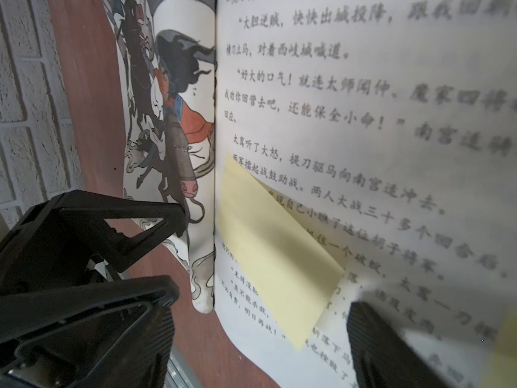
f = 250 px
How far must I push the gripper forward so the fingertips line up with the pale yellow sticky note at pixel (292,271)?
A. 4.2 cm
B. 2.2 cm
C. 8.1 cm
B
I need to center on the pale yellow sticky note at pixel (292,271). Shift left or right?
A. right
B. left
A
